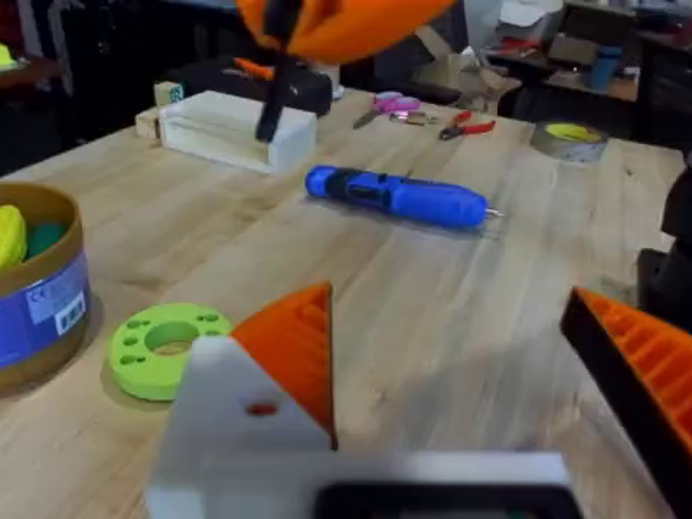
Check whether the distance from the camera to pixel 284,205 exceeds 0.45 m. Yes or no?
yes
Of pixel 567,322 and pixel 427,216, which has the smaller depth?
pixel 567,322
How far is pixel 613,273 from where the picture was taken?
about 0.534 m
Between pixel 241,248 and pixel 567,322, what's the distance?
about 0.377 m
If you measured from the camera, would pixel 586,28 or pixel 241,248 be closer?
pixel 241,248
What distance is pixel 593,49 from the camera at?
about 1.916 m
Measure how far pixel 427,216 and pixel 613,273 are from each other.
about 0.192 m
